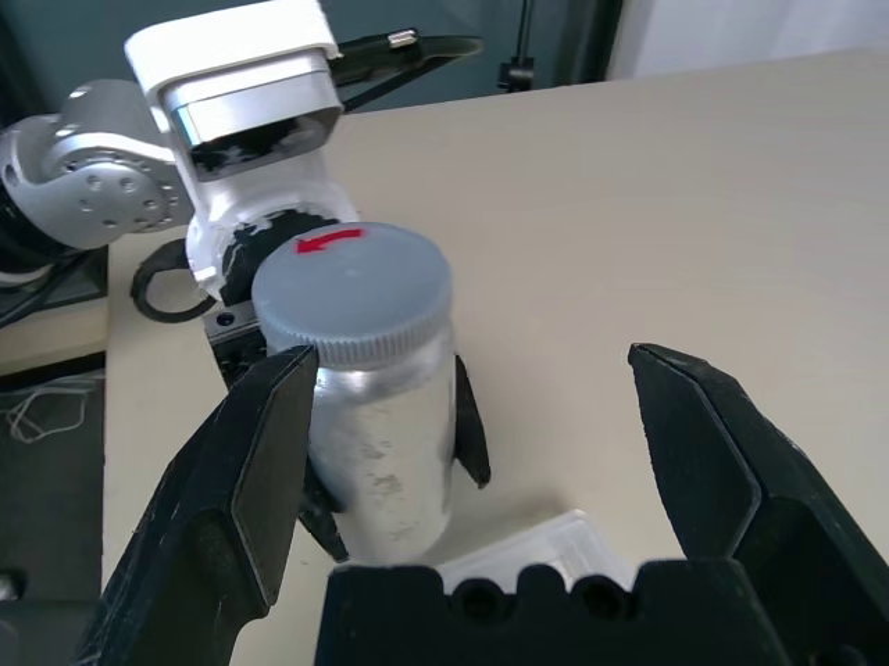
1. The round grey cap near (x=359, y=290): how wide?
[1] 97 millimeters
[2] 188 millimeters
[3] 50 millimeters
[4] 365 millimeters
[3]
